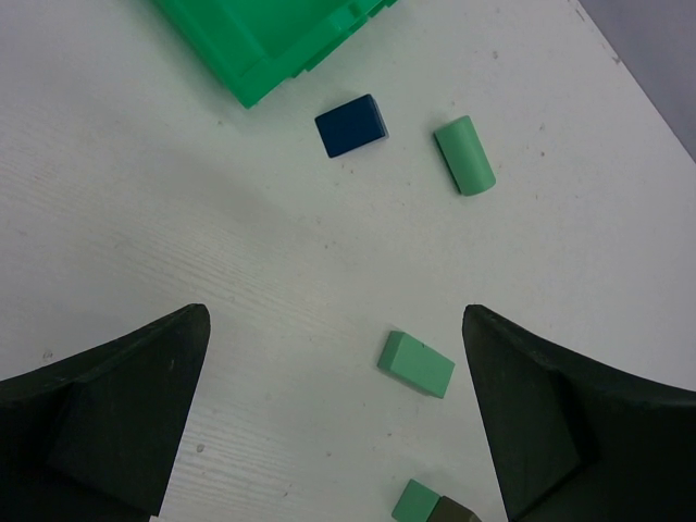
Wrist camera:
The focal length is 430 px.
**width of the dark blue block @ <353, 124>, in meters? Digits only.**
0.028

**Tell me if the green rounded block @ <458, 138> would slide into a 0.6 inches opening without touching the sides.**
no

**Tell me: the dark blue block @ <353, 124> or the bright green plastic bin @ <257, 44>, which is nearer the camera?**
bright green plastic bin

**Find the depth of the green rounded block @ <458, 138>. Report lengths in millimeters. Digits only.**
324

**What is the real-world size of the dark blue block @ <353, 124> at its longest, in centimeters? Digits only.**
4.1

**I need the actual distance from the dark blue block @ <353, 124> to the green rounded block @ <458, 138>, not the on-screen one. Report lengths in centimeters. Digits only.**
9.0

